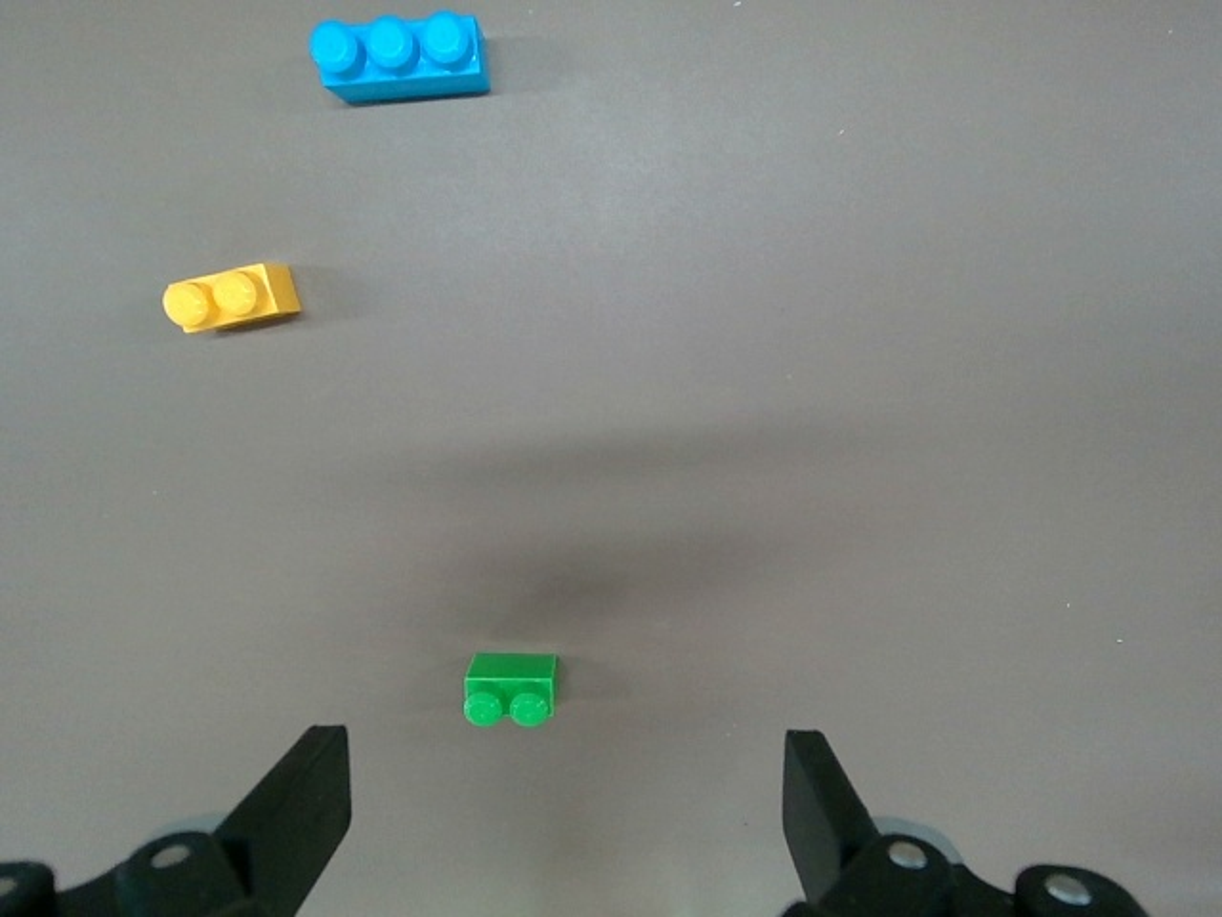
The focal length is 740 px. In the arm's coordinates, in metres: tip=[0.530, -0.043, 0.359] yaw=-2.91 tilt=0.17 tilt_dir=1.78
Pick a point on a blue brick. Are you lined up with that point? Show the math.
Blue brick: pixel (392, 58)
Where the gripper would land: (603, 419)
Error right in the image ~ -0.114 m
Error up in the image ~ 0.223 m
Image right, in the arm's axes = (cos(yaw), sin(yaw)) = (cos(-2.91), sin(-2.91)) = (-0.973, -0.230)
Image up, in the arm's axes = (-sin(yaw), cos(yaw)) = (0.230, -0.973)
Move = error right * image right + error up * image up = -0.114 * (-0.973, -0.230) + 0.223 * (0.230, -0.973) = (0.162, -0.191) m
Target = tip + move = (0.530, -0.043) + (0.162, -0.191) = (0.692, -0.234) m
Distance to move = sqrt(0.162**2 + (-0.191)**2) = 0.250 m
Lined up (within 0.02 m)? 0.250 >= 0.02, so no
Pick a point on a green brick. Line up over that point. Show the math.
Green brick: pixel (506, 682)
Where the gripper would land: (603, 419)
Error right in the image ~ -0.074 m
Error up in the image ~ -0.183 m
Image right, in the arm's axes = (cos(yaw), sin(yaw)) = (cos(-2.91), sin(-2.91)) = (-0.973, -0.230)
Image up, in the arm's axes = (-sin(yaw), cos(yaw)) = (0.230, -0.973)
Move = error right * image right + error up * image up = -0.074 * (-0.973, -0.230) + (-0.183) * (0.230, -0.973) = (0.030, 0.195) m
Target = tip + move = (0.530, -0.043) + (0.030, 0.195) = (0.560, 0.152) m
Distance to move = sqrt(0.030**2 + 0.195**2) = 0.197 m
Lined up already (within 0.02 m)? 0.197 >= 0.02, so no
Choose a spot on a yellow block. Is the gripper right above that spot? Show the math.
Yellow block: pixel (249, 295)
Where the gripper would land: (603, 419)
Error right in the image ~ -0.215 m
Error up in the image ~ 0.094 m
Image right, in the arm's axes = (cos(yaw), sin(yaw)) = (cos(-2.91), sin(-2.91)) = (-0.973, -0.230)
Image up, in the arm's axes = (-sin(yaw), cos(yaw)) = (0.230, -0.973)
Move = error right * image right + error up * image up = -0.215 * (-0.973, -0.230) + 0.094 * (0.230, -0.973) = (0.231, -0.042) m
Target = tip + move = (0.530, -0.043) + (0.231, -0.042) = (0.761, -0.085) m
Distance to move = sqrt(0.231**2 + (-0.042)**2) = 0.235 m
Lined up (within 0.02 m)? 0.235 >= 0.02, so no
